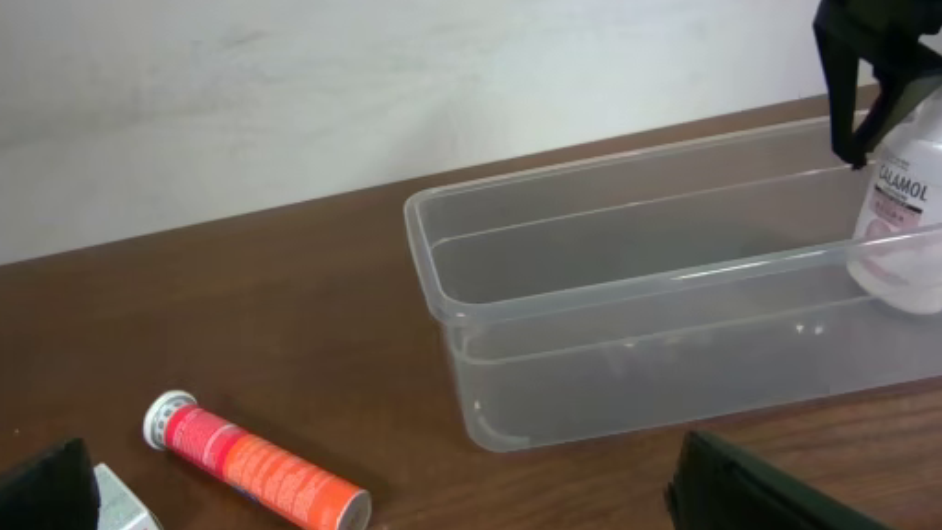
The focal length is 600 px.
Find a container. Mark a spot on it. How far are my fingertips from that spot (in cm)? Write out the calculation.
Where the fingertips would meet: at (385, 466), depth ≈ 9.5 cm
Container: at (648, 300), depth ≈ 25.3 cm
Forward = object depth − fingertip depth = 25.3 − 9.5 = 15.8 cm
Right of the fingertips ≈ 11.0 cm
Down from the fingertips ≈ -1.4 cm
Straight-line distance = √(forward² + right² + down²) = √(15.8² + 11.0² + (-1.4)²) = 19.3 cm
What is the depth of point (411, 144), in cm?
61.8
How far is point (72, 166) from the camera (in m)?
0.581
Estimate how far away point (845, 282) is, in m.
0.256
